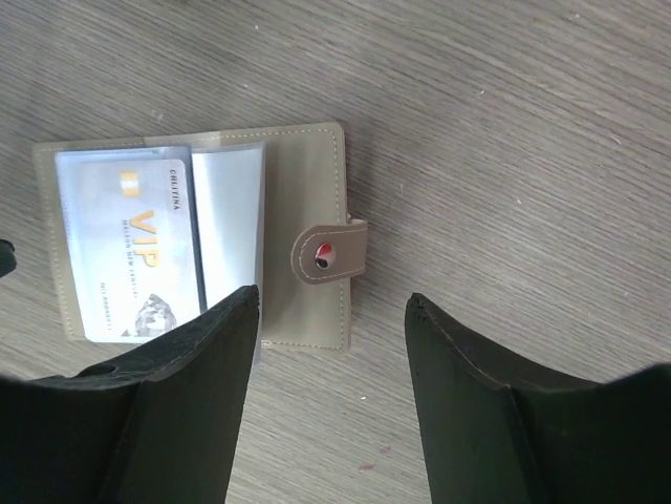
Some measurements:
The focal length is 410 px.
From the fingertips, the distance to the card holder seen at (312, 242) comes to 2.3 centimeters.
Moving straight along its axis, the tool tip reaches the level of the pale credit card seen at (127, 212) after 5.9 centimeters.
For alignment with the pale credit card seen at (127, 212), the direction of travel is left.
